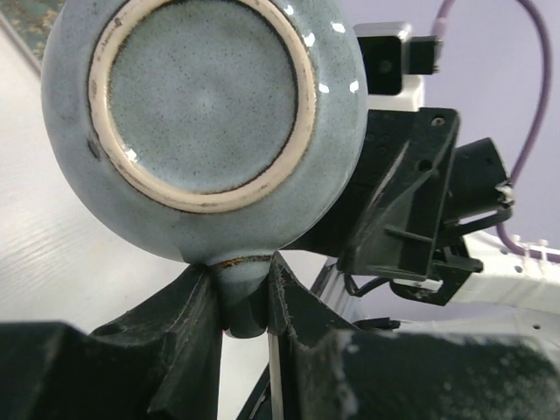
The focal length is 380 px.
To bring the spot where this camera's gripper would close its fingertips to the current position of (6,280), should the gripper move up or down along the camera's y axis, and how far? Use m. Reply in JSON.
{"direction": "down", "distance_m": 0.038}

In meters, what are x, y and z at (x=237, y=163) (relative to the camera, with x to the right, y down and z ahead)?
(-0.012, -0.013, 0.102)

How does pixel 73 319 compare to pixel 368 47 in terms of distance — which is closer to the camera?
pixel 368 47

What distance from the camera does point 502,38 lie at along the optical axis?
613 mm

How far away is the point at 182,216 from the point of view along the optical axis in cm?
10.4

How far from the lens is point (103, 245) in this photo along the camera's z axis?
375 millimetres

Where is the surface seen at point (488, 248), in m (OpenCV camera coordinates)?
(0.191, 0.036, 0.358)

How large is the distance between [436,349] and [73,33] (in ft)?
0.348

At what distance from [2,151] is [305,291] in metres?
0.354

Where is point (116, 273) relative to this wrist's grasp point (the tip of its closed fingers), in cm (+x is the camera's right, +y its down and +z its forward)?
(-15.2, 4.6, 22.6)

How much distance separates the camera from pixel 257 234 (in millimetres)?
110

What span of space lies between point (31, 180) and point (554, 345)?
553 mm

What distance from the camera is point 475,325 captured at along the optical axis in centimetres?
49.1

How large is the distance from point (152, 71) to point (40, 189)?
0.315m

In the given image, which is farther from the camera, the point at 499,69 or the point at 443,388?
the point at 499,69

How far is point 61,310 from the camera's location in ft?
1.031

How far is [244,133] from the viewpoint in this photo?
0.101 m

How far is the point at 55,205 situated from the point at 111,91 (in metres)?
0.308

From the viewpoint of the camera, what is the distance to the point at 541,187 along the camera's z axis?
0.701 metres

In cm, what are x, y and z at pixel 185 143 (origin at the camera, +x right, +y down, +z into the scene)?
(-2.5, -1.8, 10.0)

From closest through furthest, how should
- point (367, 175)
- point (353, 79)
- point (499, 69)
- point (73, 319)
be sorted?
point (353, 79)
point (367, 175)
point (73, 319)
point (499, 69)

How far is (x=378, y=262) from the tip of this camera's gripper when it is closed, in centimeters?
8.1

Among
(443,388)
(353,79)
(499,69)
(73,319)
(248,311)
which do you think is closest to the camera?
(443,388)

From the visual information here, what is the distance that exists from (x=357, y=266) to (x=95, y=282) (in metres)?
0.282

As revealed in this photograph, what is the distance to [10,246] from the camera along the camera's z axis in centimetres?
30.1

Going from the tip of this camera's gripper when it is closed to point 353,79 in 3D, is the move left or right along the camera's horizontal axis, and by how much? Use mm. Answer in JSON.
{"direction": "right", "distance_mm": 34}

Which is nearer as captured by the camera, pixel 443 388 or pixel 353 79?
pixel 443 388
